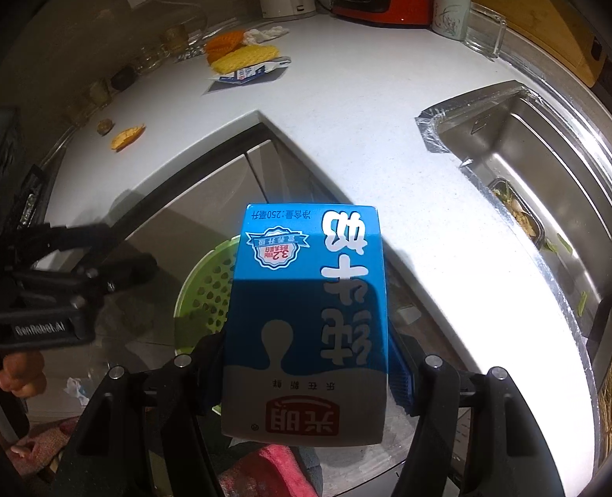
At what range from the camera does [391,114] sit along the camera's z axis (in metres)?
0.19

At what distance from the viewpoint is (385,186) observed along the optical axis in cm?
15.6

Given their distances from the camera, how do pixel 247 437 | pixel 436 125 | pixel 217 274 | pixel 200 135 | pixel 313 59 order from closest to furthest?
pixel 247 437, pixel 436 125, pixel 200 135, pixel 313 59, pixel 217 274

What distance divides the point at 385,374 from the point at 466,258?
10.0 cm

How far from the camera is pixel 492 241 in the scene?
0.13 meters

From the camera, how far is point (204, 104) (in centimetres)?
23.9

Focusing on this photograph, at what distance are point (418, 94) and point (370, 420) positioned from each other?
0.28 m

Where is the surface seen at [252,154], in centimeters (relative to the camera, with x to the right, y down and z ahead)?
(-6.5, -11.3, 26.9)

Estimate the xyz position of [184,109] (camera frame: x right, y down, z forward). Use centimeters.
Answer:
(-15.6, -18.1, 24.4)

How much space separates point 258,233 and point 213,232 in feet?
0.86

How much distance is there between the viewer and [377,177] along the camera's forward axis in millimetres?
160

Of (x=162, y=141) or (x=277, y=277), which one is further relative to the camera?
(x=162, y=141)

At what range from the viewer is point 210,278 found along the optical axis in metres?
0.34

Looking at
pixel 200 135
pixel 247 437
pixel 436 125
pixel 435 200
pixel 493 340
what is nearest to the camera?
pixel 247 437

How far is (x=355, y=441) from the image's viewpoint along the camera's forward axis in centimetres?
6.3

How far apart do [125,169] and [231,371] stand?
0.27 m

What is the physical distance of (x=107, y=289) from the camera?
8.8cm

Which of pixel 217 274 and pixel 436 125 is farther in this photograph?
pixel 217 274

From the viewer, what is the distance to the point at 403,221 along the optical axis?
144 mm

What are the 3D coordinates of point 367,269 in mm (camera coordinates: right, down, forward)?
(24, 8, 93)

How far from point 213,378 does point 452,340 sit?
0.13m

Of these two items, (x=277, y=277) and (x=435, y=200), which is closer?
(x=277, y=277)

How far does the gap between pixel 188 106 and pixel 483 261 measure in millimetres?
354
